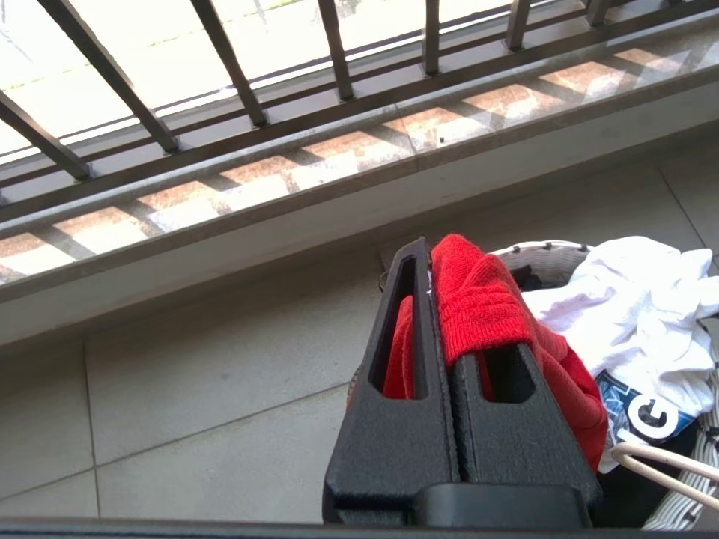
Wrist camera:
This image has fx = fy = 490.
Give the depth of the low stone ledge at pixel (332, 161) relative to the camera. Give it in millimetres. 706 mm.
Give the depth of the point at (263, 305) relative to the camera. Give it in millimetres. 944 mm.
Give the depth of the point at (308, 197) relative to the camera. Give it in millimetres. 709 mm.
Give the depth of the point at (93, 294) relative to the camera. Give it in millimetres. 782 mm.
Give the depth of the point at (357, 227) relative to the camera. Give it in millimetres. 839 mm.
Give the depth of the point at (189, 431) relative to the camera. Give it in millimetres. 880 mm.
